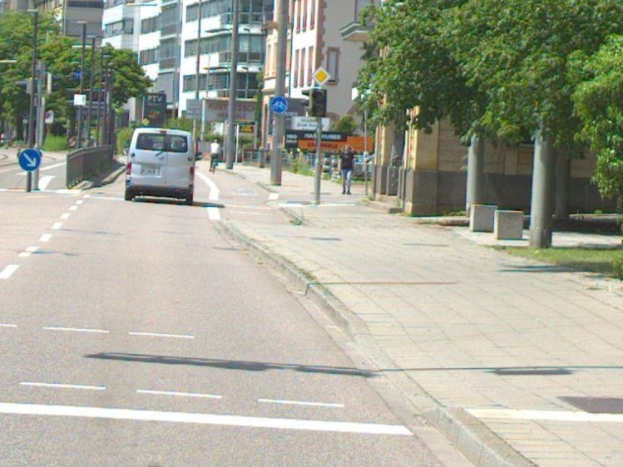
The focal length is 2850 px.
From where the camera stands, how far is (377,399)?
55.5 feet

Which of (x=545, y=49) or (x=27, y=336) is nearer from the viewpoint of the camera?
(x=27, y=336)

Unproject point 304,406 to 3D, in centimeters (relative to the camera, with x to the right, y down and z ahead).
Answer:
(-4, 96, 1597)

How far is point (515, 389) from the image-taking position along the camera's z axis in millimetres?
17589

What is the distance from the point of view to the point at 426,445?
47.0 ft

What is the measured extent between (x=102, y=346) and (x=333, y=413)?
390 cm

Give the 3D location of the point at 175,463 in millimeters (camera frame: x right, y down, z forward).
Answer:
(-608, 1027, 12825)

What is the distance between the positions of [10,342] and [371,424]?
4492 millimetres

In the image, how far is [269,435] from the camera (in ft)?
47.2

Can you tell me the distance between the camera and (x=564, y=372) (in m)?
18.9

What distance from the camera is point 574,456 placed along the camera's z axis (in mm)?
13065

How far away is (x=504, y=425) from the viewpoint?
14418 millimetres

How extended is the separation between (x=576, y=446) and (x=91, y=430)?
239 centimetres

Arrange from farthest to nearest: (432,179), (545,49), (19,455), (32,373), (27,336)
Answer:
(432,179) → (545,49) → (27,336) → (32,373) → (19,455)

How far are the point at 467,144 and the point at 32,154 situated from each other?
14.5 m

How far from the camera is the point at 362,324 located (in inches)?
946

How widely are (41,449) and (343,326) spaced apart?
10228mm

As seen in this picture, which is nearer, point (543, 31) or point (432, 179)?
point (543, 31)

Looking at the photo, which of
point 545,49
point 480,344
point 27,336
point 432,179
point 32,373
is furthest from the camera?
point 432,179

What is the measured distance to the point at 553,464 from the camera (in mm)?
12664

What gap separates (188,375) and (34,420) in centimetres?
331

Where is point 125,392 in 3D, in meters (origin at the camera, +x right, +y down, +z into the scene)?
(-1.06, 0.90, 16.23)

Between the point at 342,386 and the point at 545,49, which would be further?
the point at 545,49
